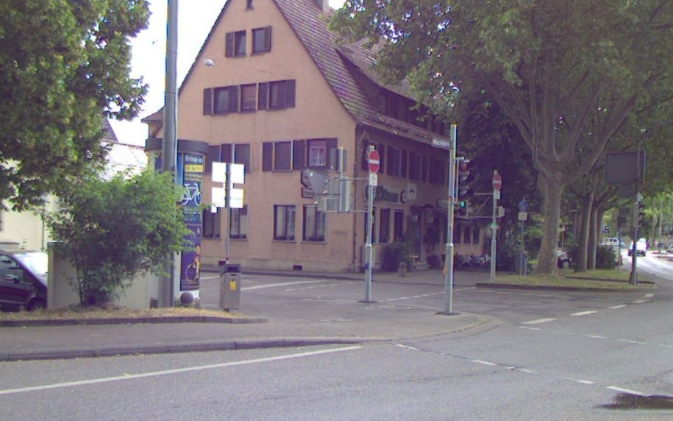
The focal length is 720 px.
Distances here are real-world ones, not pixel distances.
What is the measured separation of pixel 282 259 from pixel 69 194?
22.5m

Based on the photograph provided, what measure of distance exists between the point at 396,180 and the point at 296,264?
7.11 metres

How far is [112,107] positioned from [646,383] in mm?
8377

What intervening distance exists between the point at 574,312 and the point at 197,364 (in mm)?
10957

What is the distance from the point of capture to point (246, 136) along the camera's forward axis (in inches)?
1395

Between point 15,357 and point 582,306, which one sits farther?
point 582,306

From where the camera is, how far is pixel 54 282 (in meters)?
13.1

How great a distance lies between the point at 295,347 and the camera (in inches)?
389

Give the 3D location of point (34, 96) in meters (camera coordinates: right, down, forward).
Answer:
(-4.06, -1.48, 9.49)

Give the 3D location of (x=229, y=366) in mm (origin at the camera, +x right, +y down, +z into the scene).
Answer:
(-1262, 1755, 8306)

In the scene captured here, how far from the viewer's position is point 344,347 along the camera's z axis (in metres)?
10.1

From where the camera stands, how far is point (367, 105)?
35.4 m

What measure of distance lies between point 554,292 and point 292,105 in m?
15.9

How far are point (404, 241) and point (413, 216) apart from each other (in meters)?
2.93

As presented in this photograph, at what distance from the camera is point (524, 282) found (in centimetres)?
2659

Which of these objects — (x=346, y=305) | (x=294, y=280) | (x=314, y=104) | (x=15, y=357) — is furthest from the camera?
(x=314, y=104)

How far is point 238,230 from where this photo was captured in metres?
35.4

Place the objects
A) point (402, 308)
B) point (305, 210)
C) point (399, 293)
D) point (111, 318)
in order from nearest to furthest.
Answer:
point (111, 318) → point (402, 308) → point (399, 293) → point (305, 210)

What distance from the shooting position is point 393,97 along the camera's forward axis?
3862 cm

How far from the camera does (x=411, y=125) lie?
39.5 metres

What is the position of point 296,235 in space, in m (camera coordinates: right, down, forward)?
(-1.89, 1.10, 33.81)

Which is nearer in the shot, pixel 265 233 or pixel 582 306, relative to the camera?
pixel 582 306

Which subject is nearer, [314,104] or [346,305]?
[346,305]
